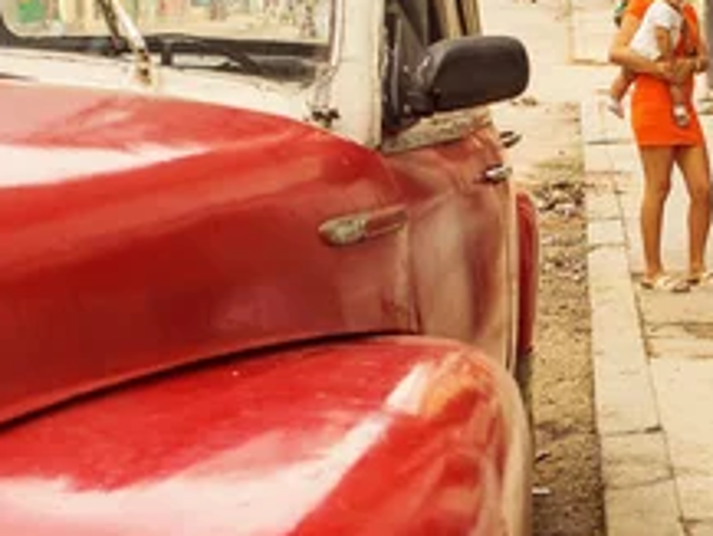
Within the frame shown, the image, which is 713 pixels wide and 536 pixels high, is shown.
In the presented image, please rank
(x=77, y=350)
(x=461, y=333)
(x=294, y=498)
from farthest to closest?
(x=461, y=333) > (x=77, y=350) > (x=294, y=498)

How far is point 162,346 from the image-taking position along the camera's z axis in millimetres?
2719

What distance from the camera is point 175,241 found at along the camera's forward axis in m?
2.78

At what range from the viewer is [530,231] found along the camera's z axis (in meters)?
5.96

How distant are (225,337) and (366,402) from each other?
37 centimetres

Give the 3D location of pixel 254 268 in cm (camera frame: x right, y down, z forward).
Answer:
(-15, 0, 291)

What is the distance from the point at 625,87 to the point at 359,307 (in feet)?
21.2

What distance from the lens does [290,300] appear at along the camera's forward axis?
117 inches

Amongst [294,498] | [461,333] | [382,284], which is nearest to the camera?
[294,498]

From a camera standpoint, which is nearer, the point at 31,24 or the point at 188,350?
the point at 188,350

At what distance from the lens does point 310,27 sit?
374cm

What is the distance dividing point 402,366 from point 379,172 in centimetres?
70

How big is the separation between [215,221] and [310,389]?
371mm

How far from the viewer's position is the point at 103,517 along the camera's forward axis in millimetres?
2146

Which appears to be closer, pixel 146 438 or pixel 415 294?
pixel 146 438

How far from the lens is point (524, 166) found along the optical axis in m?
17.3

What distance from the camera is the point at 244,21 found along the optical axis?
3800 mm

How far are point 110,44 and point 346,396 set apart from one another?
119 centimetres

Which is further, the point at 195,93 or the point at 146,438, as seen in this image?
the point at 195,93

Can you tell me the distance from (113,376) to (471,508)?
59cm

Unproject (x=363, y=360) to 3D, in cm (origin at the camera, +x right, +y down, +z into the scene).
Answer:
(1, 14, 283)

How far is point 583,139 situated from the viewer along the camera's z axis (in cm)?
1913

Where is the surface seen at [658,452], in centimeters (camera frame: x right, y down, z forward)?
(100, 61, 630)
